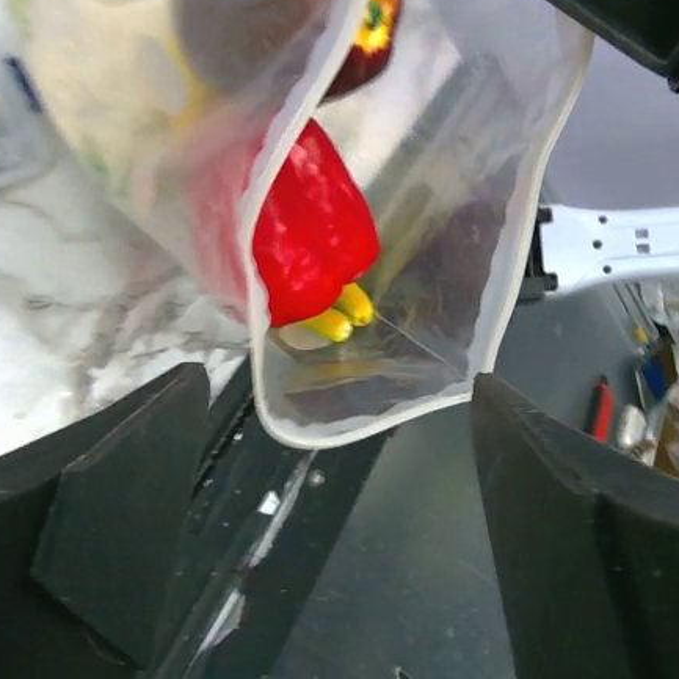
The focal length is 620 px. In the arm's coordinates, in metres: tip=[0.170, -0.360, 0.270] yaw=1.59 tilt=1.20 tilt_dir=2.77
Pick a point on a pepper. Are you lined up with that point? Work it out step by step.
Pepper: at (375, 39)
Going straight down, the gripper lands at: (18, 401)
Offset right in the picture ~ 0.024 m
Offset up in the picture ~ 0.109 m
Picture right, in the arm's axes = (cos(yaw), sin(yaw)) = (cos(1.59), sin(1.59)) = (-0.019, 1.000)
Picture up, in the arm's axes = (-sin(yaw), cos(yaw)) = (-1.000, -0.019)
Move = offset right * picture right + offset up * picture up = 0.024 * (-0.019, 1.000) + 0.109 * (-1.000, -0.019) = (-0.109, 0.022) m
Target = tip + move = (0.170, -0.360) + (-0.109, 0.022) = (0.061, -0.338) m
Distance to move = sqrt((-0.109)**2 + 0.022**2) = 0.111 m
Lined up (within 0.02 m)? 0.111 >= 0.02, so no
